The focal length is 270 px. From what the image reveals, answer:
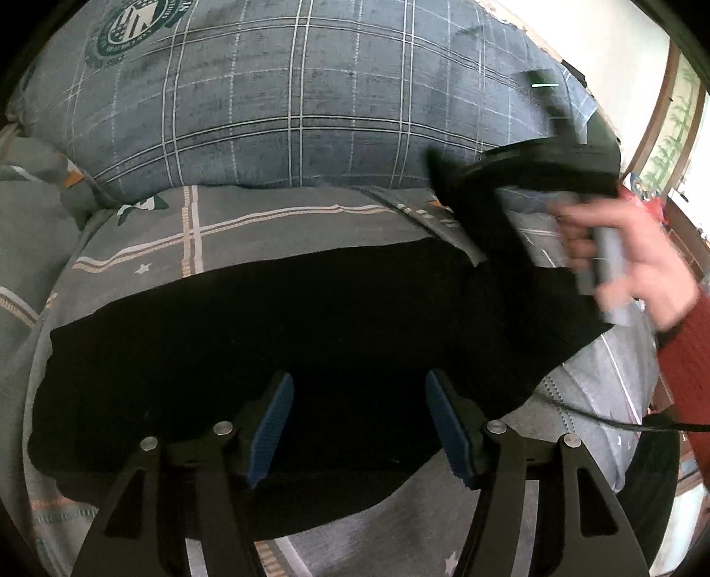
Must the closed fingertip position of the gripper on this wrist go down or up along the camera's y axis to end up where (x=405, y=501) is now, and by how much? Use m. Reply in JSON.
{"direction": "down", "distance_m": 0.070}

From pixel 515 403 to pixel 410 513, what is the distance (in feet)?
0.342

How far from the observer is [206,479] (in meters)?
0.052

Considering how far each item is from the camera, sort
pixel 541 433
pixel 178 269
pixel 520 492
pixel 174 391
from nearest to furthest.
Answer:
pixel 520 492
pixel 174 391
pixel 541 433
pixel 178 269

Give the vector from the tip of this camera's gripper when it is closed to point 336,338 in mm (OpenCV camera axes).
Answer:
(-12, -14, 22)

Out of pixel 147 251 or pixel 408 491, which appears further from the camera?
pixel 147 251

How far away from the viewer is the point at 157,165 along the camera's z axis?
0.235 m

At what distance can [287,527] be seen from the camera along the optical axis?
0.092 metres

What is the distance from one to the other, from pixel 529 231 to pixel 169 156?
54.3 centimetres

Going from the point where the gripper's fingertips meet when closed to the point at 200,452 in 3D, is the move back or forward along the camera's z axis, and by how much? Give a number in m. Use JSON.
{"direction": "back", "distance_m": 0.067}

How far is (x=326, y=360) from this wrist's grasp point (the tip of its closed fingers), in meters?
0.022

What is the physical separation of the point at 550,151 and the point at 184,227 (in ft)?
1.047

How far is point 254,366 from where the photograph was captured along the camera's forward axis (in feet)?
0.436

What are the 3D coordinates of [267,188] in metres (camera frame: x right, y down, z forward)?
(-0.121, -0.150, 0.328)

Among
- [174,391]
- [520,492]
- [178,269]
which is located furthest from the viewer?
[178,269]

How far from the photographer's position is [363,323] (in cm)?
16.2

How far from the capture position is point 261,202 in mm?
279

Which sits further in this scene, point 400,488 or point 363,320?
point 363,320

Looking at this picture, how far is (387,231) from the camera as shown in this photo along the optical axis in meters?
0.273

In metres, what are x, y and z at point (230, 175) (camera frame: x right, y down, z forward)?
(-0.161, -0.158, 0.290)

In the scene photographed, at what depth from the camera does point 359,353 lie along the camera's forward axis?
0.150m

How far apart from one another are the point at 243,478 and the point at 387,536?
0.308 feet

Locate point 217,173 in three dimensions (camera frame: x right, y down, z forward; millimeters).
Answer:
(-175, -159, 280)

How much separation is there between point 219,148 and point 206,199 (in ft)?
0.229

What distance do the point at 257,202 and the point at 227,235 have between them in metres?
0.074

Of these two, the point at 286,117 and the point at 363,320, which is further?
the point at 286,117

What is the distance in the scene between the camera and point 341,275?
17.9 cm
